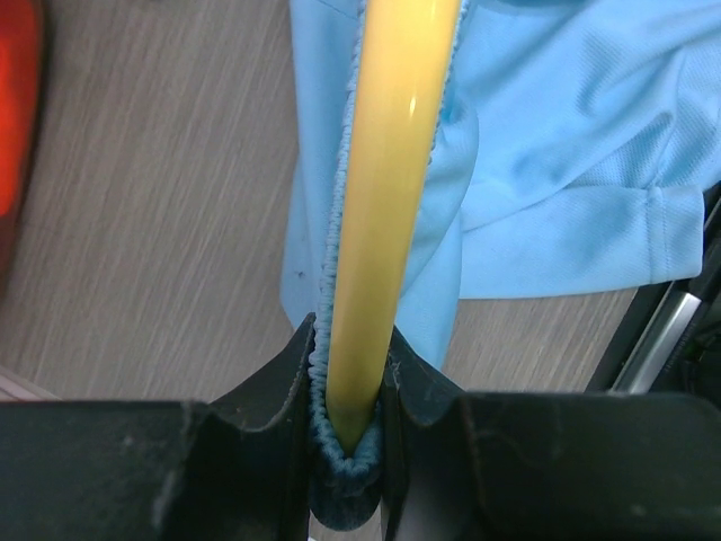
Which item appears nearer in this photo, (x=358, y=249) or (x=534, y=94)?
(x=358, y=249)

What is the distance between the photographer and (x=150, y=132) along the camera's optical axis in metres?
0.311

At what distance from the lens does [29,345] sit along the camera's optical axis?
1.127ft

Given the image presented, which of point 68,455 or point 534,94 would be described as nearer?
point 68,455

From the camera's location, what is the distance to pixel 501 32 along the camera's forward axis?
26.1 centimetres

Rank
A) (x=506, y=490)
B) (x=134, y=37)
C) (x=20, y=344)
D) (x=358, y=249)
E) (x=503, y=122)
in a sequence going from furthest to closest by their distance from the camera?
1. (x=20, y=344)
2. (x=134, y=37)
3. (x=503, y=122)
4. (x=358, y=249)
5. (x=506, y=490)

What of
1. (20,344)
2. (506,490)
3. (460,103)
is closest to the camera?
(506,490)

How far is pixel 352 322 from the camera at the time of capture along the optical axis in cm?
7.9

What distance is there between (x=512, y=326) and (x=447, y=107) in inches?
5.67

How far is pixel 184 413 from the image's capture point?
0.110ft

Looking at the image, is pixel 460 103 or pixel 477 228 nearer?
pixel 460 103

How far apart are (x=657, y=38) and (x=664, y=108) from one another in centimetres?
4.0

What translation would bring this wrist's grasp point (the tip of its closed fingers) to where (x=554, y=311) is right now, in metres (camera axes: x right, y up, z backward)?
(0.122, -0.005, -0.121)

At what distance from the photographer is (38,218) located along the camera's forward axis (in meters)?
0.333

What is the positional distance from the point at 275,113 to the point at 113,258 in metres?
0.161

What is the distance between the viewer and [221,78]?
0.298 meters

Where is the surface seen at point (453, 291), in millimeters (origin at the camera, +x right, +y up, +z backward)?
(50, -10, -240)

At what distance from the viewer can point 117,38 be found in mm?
310

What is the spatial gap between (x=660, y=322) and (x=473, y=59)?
19.3 centimetres

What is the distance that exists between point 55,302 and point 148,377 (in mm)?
94

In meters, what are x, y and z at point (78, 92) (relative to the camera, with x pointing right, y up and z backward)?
(-0.207, 0.131, -0.319)

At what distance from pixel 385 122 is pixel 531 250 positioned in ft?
0.723

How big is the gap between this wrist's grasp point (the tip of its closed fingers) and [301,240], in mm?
154

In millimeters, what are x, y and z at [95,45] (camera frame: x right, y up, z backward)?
(-191, 163, -313)

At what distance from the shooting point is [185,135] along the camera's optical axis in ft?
1.004

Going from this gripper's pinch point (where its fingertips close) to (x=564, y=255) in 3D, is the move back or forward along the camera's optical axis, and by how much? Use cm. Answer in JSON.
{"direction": "forward", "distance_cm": 10.4}

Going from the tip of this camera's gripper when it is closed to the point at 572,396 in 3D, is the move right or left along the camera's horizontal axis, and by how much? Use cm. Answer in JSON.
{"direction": "right", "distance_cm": 2.0}
